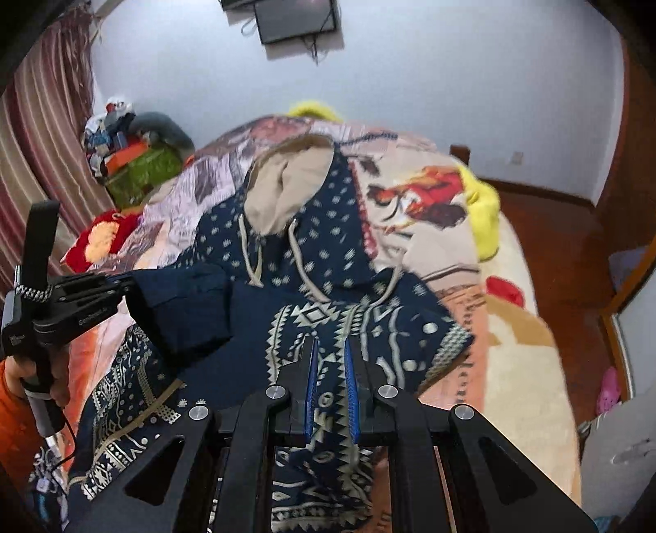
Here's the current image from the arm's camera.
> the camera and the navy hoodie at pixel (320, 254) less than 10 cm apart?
no
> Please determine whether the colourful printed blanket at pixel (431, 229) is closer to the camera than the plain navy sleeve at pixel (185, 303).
no
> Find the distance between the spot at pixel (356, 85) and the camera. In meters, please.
Roughly 1.056 m.
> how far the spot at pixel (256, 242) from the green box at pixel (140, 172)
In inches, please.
Around 58.6 in, point to point.
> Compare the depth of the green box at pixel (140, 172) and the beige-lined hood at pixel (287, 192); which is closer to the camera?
The beige-lined hood is nearer the lens.
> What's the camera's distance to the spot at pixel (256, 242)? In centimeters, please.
It's roughly 32.1 cm from the lens.
